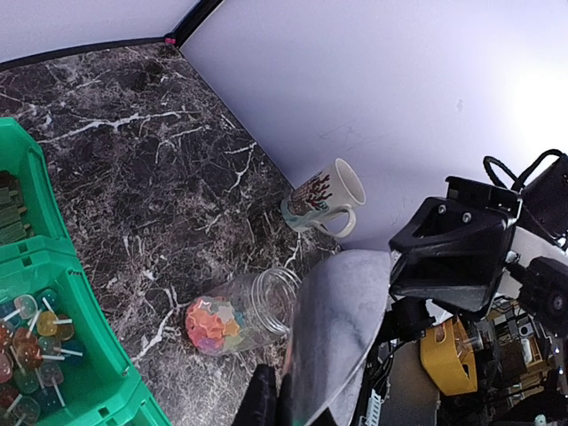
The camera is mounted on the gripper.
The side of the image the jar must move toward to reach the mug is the right.
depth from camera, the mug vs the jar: farther
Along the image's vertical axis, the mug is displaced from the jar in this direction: up.
